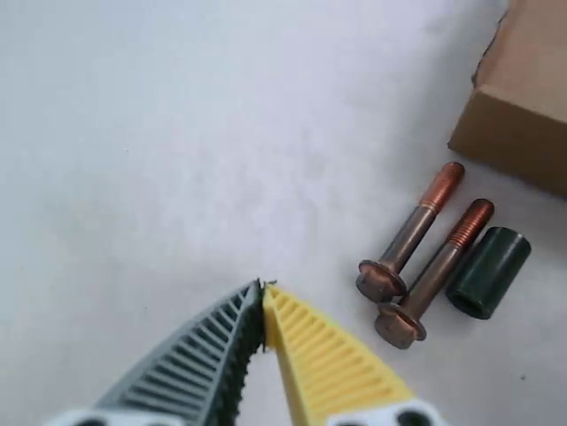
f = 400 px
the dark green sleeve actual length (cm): 3.7
